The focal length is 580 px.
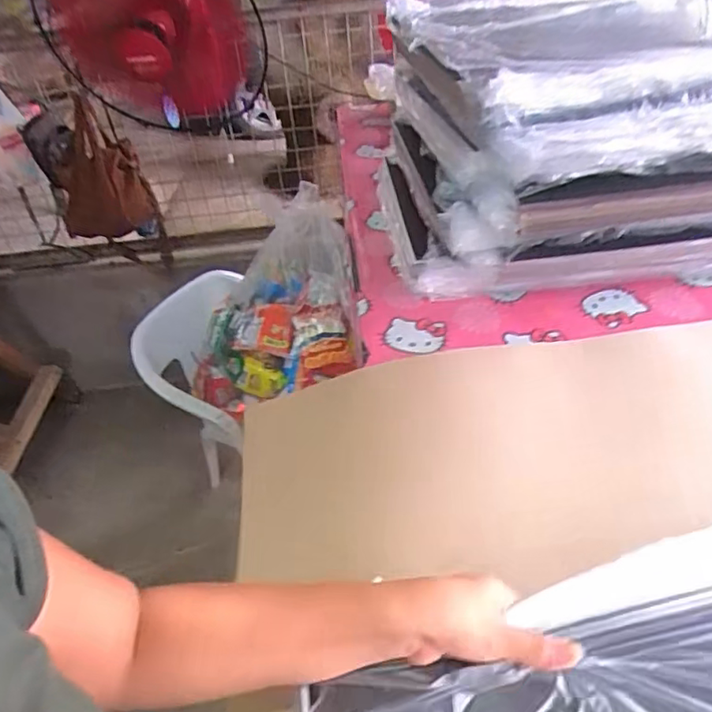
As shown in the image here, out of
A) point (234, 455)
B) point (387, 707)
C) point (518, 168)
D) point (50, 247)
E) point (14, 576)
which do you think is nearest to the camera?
point (14, 576)

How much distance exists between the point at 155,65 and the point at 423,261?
75.8cm

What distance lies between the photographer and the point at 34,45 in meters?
1.357

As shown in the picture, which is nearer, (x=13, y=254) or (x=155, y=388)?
(x=155, y=388)

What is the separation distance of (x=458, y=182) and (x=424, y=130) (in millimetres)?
119

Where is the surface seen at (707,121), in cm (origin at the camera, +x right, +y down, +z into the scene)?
(39.5, -26.3, 64.9)

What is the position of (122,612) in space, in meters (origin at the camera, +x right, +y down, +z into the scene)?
(-0.141, 0.155, 0.350)

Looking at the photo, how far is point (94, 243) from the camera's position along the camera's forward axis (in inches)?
69.10

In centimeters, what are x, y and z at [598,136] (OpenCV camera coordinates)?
(27.2, -24.6, 64.7)

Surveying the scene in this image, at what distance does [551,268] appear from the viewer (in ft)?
2.490

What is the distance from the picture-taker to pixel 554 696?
1.230ft

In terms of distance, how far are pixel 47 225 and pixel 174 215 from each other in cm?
35.6

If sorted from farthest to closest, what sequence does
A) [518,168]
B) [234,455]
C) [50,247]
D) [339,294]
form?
[50,247]
[234,455]
[339,294]
[518,168]

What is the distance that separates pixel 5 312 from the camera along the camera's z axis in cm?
185.1

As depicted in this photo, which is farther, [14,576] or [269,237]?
[269,237]

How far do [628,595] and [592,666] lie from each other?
0.062m

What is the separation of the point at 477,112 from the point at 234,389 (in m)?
0.894

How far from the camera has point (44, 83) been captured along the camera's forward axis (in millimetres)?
1440

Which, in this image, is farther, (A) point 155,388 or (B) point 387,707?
(A) point 155,388

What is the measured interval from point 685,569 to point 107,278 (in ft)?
5.846

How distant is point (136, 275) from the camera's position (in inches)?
71.65

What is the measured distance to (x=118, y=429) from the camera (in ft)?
6.299

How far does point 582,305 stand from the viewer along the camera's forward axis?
0.791 meters
